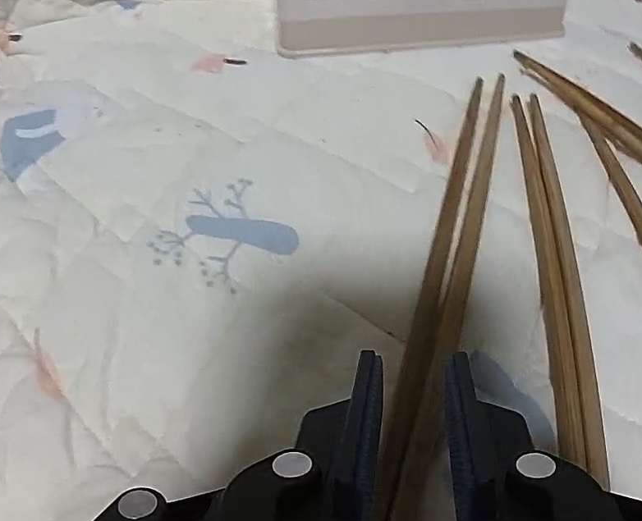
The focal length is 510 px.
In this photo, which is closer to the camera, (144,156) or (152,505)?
(152,505)

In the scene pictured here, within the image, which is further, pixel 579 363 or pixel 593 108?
pixel 593 108

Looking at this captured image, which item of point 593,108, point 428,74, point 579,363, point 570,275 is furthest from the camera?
point 428,74

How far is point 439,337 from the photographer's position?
0.524 feet

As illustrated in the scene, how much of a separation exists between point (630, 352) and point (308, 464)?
5.05 inches

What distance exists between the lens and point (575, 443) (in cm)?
12.8

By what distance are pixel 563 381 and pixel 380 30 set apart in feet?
0.712

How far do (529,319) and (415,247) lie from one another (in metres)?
0.050

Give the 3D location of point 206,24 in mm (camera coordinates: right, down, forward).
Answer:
(-81, -153, 304)

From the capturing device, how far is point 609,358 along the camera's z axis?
147 millimetres

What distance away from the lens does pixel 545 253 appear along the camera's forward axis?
6.79 inches

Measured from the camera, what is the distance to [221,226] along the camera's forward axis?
0.198 meters

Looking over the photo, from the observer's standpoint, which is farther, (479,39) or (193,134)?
(479,39)

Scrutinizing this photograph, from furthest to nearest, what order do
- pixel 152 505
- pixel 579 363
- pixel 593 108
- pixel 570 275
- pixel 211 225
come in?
pixel 593 108
pixel 211 225
pixel 570 275
pixel 579 363
pixel 152 505

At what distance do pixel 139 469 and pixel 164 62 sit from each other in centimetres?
23.2

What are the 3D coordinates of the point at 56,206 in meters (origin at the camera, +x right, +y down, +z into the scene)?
(-0.125, -0.023, 0.213)

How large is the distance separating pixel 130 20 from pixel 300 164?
192mm

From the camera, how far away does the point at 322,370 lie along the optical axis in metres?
0.157

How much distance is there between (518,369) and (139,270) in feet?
0.462

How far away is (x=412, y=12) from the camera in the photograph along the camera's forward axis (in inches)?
10.28

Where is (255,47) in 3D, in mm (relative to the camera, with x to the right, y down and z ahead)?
(-43, -128, 286)

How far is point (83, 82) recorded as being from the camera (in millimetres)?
270

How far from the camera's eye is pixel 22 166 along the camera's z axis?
230 mm
